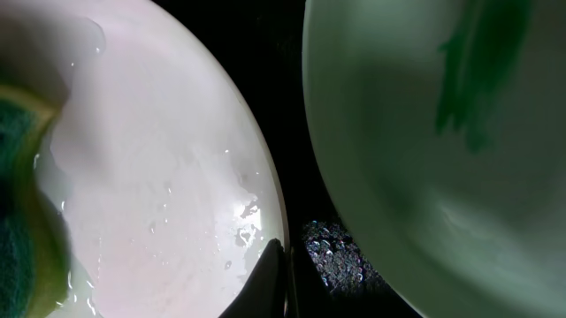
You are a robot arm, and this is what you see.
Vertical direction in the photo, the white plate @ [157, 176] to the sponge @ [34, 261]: down.
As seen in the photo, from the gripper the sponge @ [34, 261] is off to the left.
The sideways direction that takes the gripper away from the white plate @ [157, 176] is right.
